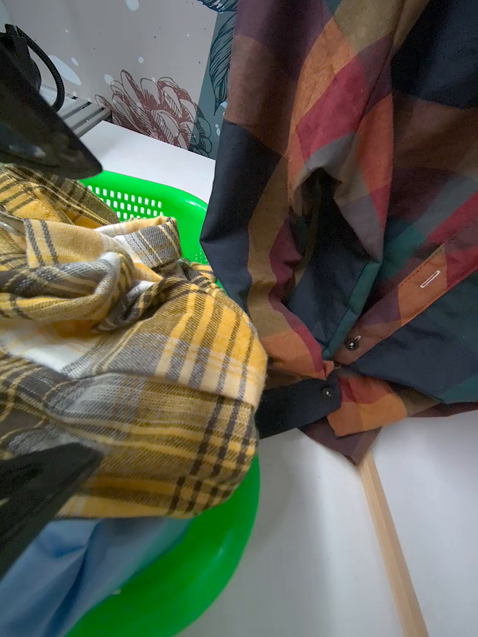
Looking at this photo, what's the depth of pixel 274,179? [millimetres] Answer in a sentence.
It's roughly 223 mm from the lens.

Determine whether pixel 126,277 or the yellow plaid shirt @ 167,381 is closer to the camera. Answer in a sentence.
That would be the yellow plaid shirt @ 167,381.

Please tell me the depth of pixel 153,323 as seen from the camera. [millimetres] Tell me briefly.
Depth: 153 mm.

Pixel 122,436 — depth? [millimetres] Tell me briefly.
Depth: 123 mm.

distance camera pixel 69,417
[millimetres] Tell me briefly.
Somewhere near 123 mm.

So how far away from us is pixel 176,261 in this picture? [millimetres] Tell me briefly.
Around 238 mm.

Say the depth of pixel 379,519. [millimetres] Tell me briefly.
261 mm, roughly.

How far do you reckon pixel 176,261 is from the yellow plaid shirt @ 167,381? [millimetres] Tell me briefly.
About 134 mm apart.

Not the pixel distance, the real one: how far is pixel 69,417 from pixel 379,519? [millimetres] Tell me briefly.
approx 281 mm

